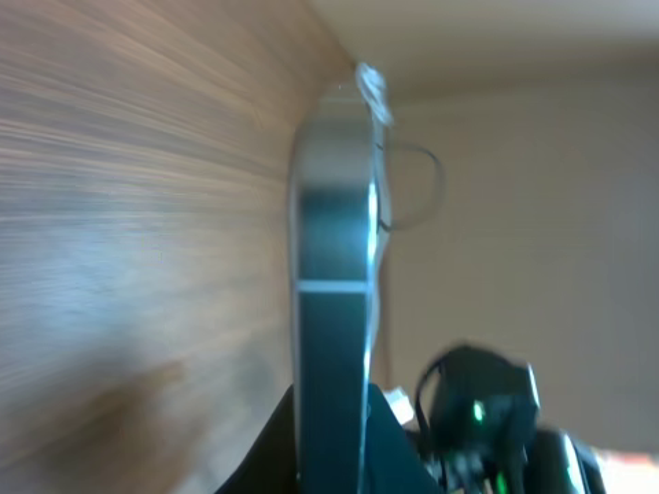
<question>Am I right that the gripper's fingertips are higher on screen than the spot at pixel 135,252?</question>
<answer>No.</answer>
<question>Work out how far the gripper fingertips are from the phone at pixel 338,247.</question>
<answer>The gap is 5.4 cm.</answer>
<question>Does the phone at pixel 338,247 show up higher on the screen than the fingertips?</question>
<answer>Yes.</answer>
